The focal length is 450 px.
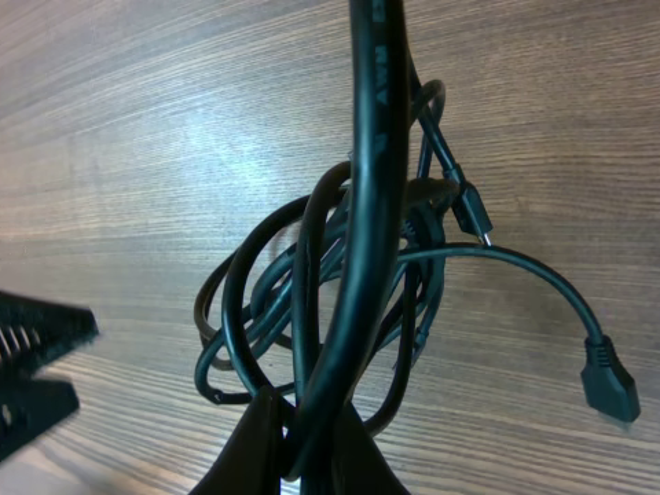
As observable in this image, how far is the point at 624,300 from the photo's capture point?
24.1cm

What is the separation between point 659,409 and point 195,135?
1.150ft

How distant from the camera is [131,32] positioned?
1.248ft

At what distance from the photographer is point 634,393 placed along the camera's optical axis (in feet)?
0.791

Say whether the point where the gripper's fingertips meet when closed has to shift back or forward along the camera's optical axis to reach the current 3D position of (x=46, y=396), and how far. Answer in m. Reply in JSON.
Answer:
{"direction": "forward", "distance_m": 0.049}

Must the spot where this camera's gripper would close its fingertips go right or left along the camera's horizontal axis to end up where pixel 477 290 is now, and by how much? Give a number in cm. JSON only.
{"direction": "right", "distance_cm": 9.4}

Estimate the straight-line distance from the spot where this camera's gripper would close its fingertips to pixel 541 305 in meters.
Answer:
0.206

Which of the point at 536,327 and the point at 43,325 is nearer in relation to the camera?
the point at 43,325

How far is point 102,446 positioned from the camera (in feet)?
1.443

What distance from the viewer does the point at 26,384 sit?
14.2 centimetres

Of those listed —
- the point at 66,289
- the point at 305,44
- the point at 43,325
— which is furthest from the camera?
the point at 66,289

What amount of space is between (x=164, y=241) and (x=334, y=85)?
7.76 inches

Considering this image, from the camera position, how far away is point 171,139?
36.9 centimetres

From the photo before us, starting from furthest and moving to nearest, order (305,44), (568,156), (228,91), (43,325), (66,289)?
(66,289) > (228,91) > (305,44) > (568,156) > (43,325)

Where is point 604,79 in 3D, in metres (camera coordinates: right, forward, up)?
(0.142, 0.238, 0.088)

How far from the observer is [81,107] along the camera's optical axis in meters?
0.416

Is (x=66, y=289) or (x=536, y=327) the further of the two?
(x=66, y=289)

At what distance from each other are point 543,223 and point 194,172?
258 millimetres

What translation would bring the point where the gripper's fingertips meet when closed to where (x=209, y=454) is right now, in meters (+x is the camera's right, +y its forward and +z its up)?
(-0.098, 0.282, -0.143)

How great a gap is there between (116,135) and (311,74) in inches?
8.06

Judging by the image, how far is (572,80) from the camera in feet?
0.799

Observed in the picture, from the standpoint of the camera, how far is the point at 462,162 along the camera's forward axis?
27.1cm

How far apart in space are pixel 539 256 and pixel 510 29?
12.8 cm

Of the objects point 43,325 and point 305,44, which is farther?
point 305,44

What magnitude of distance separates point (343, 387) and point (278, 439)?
1.9cm

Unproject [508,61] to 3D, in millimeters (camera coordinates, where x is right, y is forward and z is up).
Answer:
(100, 256, 105)

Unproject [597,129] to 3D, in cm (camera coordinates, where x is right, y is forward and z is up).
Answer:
(14.0, 24.1, 6.2)
